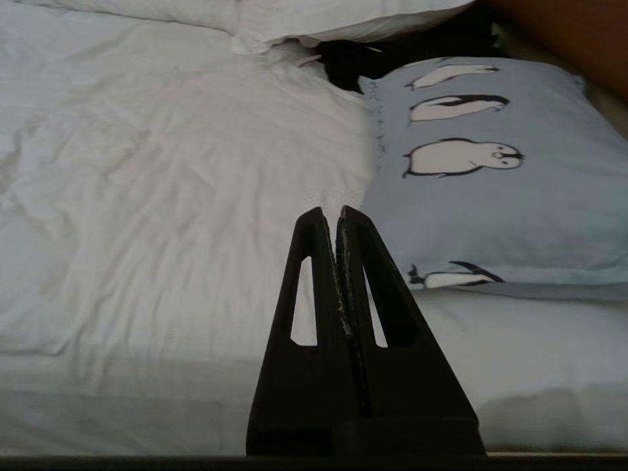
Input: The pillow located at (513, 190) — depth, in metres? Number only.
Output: 0.415
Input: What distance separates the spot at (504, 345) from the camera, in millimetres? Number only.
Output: 452
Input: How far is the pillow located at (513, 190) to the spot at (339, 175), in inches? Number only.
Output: 11.0
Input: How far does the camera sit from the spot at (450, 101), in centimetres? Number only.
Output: 55.1
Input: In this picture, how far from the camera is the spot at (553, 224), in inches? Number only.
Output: 15.8
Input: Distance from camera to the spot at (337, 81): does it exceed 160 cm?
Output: no
